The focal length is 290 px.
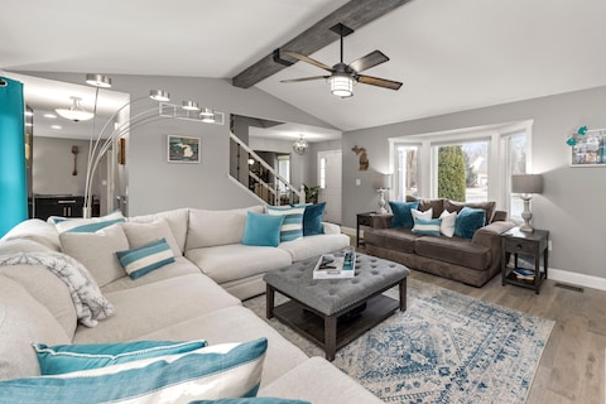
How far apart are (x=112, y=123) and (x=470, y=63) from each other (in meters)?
6.01

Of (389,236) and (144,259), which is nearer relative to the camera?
(144,259)

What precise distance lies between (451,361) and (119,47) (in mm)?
4111

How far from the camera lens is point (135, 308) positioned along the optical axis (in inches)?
76.9

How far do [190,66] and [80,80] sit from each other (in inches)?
49.1

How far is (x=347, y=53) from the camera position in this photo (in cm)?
341

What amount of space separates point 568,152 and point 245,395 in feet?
13.5

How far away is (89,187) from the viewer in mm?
3419

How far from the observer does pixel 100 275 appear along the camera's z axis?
2388 mm

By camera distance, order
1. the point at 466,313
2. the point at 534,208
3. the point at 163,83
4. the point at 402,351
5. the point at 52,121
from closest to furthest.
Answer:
1. the point at 402,351
2. the point at 466,313
3. the point at 534,208
4. the point at 163,83
5. the point at 52,121

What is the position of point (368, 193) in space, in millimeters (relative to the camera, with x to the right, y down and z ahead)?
(1380, -187, 5801)

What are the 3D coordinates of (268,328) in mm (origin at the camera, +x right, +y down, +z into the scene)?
(-164, 673, 1653)

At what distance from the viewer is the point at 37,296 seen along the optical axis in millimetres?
1488

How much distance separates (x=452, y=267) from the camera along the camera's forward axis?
10.7 ft

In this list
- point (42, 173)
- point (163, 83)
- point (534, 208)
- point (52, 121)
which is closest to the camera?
point (534, 208)

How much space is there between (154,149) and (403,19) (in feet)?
12.0

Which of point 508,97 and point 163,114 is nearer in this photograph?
point 508,97

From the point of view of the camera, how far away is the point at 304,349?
2.19m

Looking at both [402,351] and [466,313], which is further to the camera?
[466,313]

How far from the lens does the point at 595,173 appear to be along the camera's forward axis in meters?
2.83

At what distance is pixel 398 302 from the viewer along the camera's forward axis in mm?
2601

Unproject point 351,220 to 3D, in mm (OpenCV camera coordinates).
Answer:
(1104, 369, 6184)

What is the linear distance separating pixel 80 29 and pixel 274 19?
166cm
